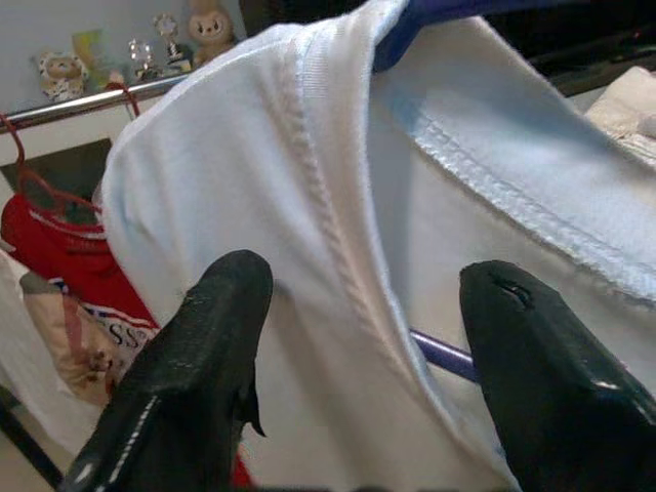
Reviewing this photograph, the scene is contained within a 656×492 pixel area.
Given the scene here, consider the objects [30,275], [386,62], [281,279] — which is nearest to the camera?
[386,62]

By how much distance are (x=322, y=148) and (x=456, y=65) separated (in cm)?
3.8

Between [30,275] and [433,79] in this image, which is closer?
[433,79]

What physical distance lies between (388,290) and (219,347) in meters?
0.043

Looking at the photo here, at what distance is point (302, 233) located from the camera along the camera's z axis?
104 millimetres

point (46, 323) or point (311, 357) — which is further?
point (46, 323)

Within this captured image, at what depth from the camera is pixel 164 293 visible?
14.1 cm

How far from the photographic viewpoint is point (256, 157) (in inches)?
4.29

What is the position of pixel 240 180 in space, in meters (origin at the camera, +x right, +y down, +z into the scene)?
(-0.024, -0.018, 0.110)

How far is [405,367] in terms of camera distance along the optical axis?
3.70 inches

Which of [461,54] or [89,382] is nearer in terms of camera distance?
[461,54]

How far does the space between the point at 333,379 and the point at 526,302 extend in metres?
0.058

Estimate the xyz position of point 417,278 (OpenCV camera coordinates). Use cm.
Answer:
(2.3, 0.8, 11.2)

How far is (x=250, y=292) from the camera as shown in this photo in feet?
0.287

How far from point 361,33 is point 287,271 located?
59mm

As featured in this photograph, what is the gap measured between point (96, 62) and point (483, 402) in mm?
1261

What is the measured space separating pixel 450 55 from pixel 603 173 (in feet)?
0.157

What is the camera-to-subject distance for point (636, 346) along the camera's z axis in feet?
0.326

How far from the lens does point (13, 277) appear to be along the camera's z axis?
45.3 centimetres

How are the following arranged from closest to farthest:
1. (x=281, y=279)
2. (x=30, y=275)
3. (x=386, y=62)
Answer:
(x=386, y=62)
(x=281, y=279)
(x=30, y=275)

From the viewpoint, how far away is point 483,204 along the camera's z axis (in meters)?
0.105

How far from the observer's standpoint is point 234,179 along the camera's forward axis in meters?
0.112

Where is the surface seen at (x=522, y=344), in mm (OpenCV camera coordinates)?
(32, 16, 71)
